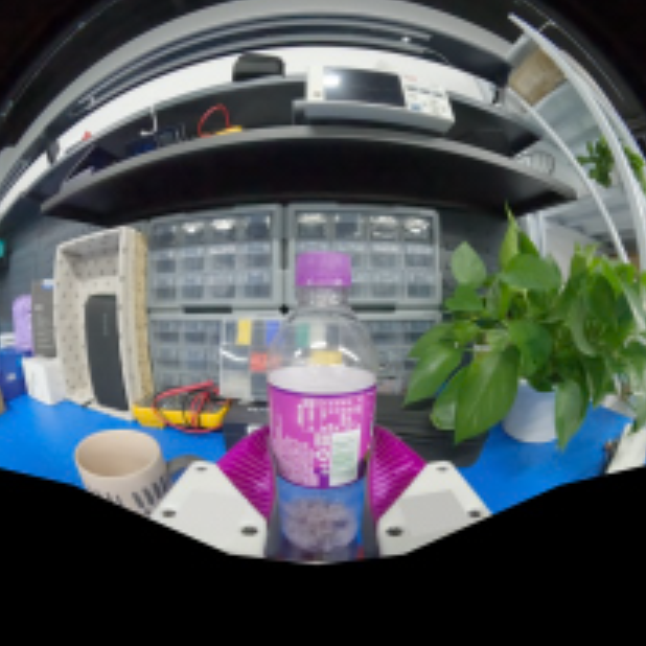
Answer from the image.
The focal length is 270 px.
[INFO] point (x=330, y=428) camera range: 0.112 m
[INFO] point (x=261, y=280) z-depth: 0.455 m
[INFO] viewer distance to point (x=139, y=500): 0.140 m
